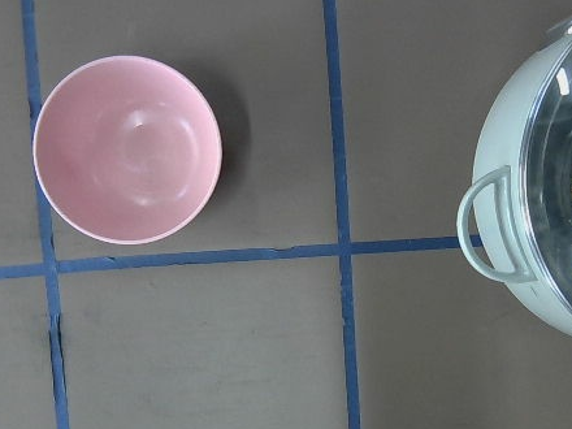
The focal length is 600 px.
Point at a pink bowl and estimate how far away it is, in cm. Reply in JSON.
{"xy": [126, 139], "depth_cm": 47.6}
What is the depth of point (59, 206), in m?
0.433
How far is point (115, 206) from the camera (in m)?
0.469
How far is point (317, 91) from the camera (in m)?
0.483
